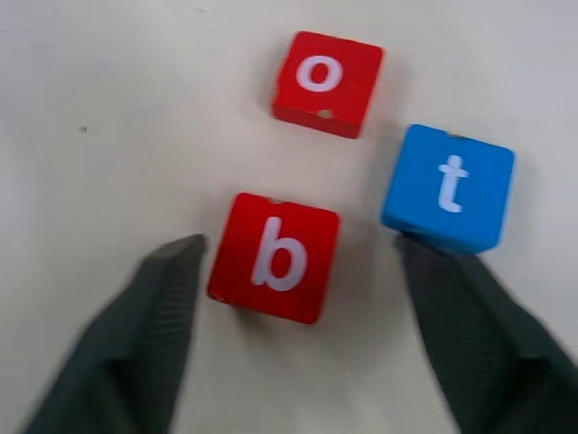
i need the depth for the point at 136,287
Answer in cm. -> I'd say 7.1 centimeters.
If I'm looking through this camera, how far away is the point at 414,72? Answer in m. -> Depth: 0.121 meters.
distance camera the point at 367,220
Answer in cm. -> About 10.9 centimeters.
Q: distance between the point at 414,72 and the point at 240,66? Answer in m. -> Straight line: 0.061 meters.
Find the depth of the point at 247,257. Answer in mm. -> Maybe 99 millimeters.
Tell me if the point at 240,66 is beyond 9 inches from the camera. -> no
